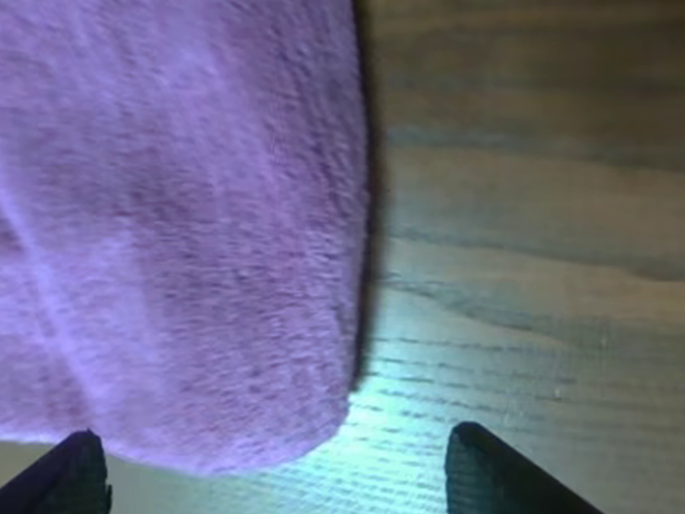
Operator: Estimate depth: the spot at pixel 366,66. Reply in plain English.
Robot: Maybe 14.8 cm.
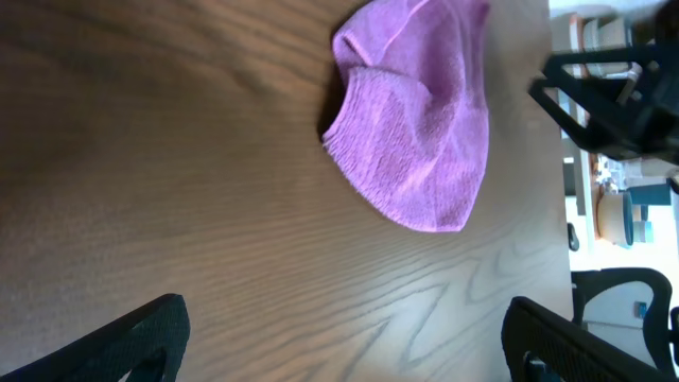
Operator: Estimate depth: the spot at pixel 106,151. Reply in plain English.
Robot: Maybe 15.0 cm.
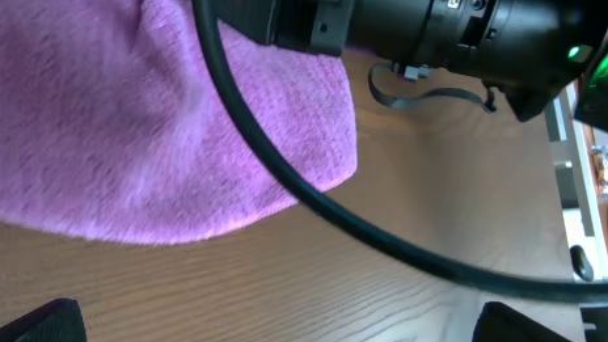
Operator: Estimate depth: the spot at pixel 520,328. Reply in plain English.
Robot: Maybe 8.1 cm.
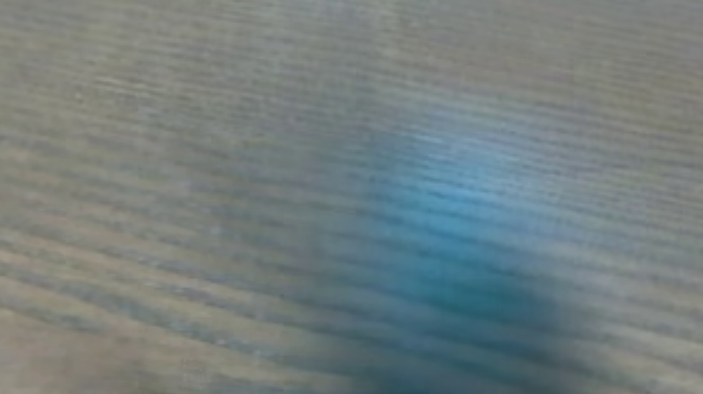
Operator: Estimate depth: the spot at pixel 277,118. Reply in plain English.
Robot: Maybe 22.3 cm.
